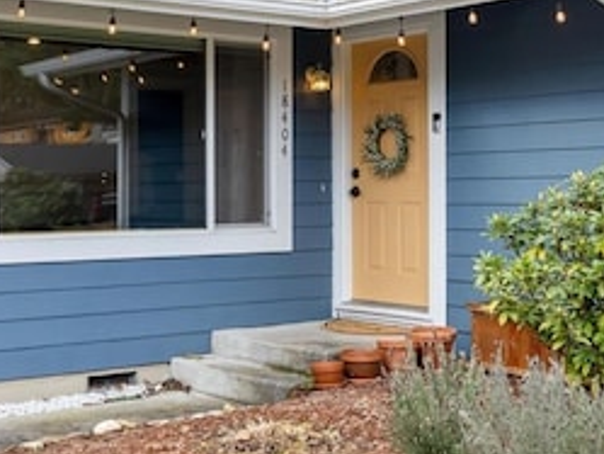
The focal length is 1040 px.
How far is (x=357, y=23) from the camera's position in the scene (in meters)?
6.96

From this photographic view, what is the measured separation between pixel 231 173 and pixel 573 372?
9.35 ft

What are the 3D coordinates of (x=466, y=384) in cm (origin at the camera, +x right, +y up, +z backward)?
(63, -61, -415)

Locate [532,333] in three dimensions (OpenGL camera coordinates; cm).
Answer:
(118, -55, -557)

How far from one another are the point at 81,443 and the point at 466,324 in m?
2.86

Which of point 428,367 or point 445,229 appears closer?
point 428,367

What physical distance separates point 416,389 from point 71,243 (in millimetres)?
2697

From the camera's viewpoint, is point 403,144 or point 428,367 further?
point 403,144

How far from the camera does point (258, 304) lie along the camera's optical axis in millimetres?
7010

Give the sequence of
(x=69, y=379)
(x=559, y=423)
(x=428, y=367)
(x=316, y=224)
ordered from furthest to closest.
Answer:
(x=316, y=224) > (x=69, y=379) > (x=428, y=367) > (x=559, y=423)

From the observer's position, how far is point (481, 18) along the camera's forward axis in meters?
6.66

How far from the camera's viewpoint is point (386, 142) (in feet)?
23.7

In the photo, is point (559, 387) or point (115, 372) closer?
point (559, 387)

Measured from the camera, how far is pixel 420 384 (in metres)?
4.23

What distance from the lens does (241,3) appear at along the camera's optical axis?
622 cm

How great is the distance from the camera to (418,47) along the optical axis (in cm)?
706

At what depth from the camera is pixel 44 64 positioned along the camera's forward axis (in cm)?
605

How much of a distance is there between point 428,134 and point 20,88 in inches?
105

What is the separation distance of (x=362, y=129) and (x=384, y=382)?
2115 mm

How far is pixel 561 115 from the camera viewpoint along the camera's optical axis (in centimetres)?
629

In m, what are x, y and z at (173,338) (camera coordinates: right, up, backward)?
(-0.82, -0.71, -6.59)

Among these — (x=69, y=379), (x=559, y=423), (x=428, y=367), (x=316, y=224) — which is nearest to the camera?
(x=559, y=423)

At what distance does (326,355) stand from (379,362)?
0.31 metres
